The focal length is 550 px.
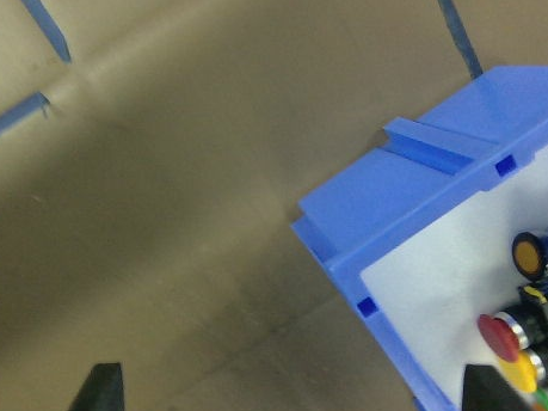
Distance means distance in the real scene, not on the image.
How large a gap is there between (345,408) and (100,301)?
0.715 feet

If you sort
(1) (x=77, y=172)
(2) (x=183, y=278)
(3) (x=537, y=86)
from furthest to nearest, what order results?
(2) (x=183, y=278) > (1) (x=77, y=172) > (3) (x=537, y=86)

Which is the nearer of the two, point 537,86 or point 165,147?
point 537,86

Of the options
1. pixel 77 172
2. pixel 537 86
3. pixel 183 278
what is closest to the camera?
pixel 537 86

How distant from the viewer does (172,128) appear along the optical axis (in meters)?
0.376

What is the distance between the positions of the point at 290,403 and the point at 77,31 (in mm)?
323

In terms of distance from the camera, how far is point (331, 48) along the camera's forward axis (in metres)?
0.383

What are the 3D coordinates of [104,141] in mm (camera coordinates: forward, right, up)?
(370, -116, 44)

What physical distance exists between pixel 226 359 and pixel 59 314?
131 mm

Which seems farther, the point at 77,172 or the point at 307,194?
the point at 307,194

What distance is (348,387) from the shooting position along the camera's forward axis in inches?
17.98

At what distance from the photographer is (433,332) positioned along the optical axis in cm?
45.5

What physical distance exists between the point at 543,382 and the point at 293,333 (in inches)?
7.70

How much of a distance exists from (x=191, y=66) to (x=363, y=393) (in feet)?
0.965

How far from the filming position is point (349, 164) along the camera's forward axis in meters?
0.408

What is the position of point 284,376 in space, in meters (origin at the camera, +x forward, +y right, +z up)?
(0.444, 0.008, -0.137)

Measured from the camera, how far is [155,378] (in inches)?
16.67

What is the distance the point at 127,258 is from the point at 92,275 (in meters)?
0.028

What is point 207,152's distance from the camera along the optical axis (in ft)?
1.264

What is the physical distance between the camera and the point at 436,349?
460mm

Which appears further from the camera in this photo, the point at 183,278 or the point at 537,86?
the point at 183,278

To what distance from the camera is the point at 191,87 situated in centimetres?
37.2

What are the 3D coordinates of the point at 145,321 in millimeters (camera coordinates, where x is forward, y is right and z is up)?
(410, -97, -87)
